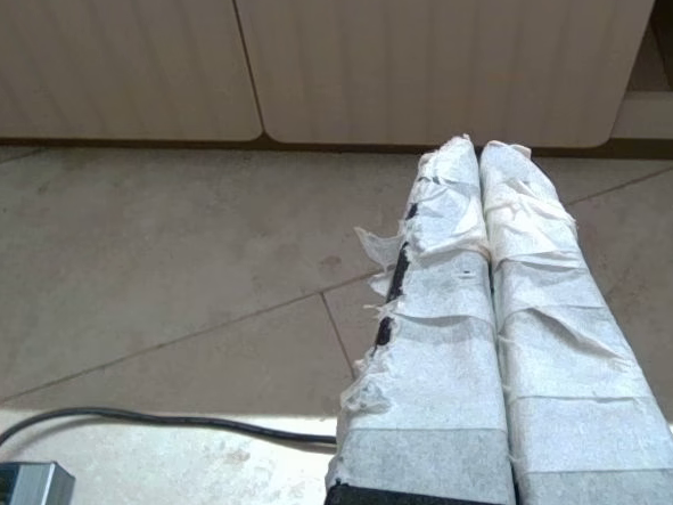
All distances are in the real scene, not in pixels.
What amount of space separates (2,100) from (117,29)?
0.683 ft

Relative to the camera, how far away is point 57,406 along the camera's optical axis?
80.8 cm

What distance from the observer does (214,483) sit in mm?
752

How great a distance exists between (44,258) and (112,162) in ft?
0.51

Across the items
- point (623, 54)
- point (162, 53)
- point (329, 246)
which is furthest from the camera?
point (329, 246)

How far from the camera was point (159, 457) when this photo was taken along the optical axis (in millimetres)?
769

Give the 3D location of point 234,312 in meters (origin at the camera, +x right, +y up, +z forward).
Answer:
(-0.111, -0.067, 0.856)

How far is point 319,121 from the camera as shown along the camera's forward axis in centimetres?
88.6

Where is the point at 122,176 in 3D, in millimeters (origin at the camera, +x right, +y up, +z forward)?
(-269, 99, 980)

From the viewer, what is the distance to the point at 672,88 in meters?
0.88

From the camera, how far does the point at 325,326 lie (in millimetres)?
838

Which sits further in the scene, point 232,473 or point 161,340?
point 161,340

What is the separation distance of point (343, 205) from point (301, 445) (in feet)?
0.99

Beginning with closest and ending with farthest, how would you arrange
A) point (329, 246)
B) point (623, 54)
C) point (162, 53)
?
1. point (623, 54)
2. point (162, 53)
3. point (329, 246)

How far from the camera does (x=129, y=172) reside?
38.64 inches

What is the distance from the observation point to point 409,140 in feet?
2.96

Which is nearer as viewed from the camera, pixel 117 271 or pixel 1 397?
pixel 1 397

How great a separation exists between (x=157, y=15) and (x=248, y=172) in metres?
0.25

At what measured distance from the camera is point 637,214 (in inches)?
34.69

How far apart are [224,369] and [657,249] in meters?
0.52

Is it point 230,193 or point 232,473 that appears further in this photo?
point 230,193

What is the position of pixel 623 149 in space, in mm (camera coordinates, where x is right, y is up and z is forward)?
(371, 132, 920)

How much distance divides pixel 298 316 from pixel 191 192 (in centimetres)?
23.0
